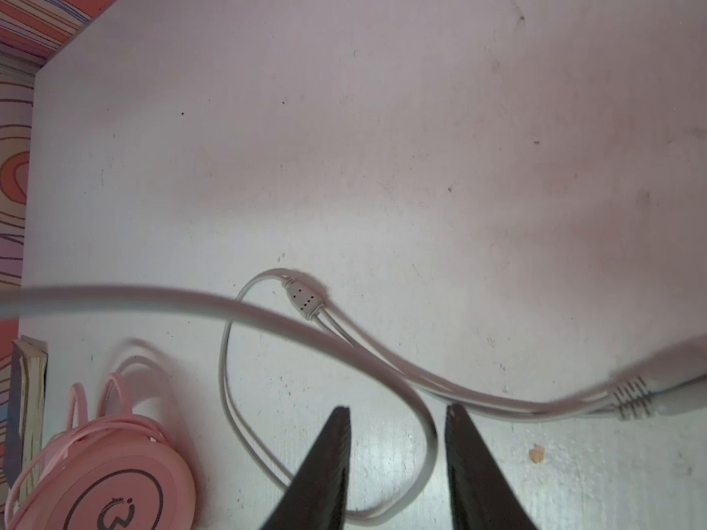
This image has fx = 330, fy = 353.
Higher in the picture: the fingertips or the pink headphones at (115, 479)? The fingertips
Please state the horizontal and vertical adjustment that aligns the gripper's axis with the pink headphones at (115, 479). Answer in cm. Left: 19.9 centimetres; down: 16.4 centimetres
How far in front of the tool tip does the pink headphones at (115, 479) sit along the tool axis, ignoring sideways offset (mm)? 76 millimetres
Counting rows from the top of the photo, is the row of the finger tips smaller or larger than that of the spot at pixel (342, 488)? Smaller
